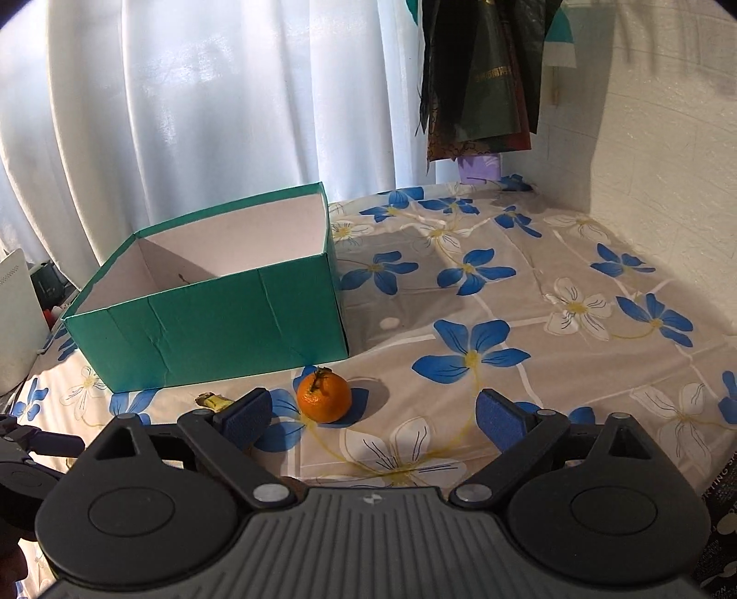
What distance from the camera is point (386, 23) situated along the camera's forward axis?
0.455 m

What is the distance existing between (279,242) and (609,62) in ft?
1.870

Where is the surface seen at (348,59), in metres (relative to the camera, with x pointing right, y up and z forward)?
(-0.043, 0.446, 0.491)

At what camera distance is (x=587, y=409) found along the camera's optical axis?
9.23 inches

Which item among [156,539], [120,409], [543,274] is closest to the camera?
[156,539]

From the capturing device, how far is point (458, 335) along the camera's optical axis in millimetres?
321

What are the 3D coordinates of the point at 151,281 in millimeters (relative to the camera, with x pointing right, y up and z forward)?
(-331, 43, 438)

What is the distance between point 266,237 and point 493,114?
0.339 meters

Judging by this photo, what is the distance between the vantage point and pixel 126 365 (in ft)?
0.918

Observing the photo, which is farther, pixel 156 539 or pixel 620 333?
pixel 620 333

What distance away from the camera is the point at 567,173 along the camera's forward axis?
1.683 feet

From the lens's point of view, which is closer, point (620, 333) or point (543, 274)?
point (620, 333)

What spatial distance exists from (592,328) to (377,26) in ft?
1.923

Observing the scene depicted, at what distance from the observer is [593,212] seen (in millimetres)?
486

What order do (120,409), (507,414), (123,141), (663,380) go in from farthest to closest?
(123,141)
(120,409)
(663,380)
(507,414)

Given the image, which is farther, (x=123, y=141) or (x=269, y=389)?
(x=123, y=141)

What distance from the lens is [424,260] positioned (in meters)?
0.440

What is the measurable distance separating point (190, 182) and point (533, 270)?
0.590 m

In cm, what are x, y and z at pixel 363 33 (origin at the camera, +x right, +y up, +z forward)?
(-1.6, 49.0, 46.2)

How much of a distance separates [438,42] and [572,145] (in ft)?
1.036

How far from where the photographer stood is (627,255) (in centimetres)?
40.0

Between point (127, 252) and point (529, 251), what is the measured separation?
552 millimetres

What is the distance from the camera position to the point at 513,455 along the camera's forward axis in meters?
0.068
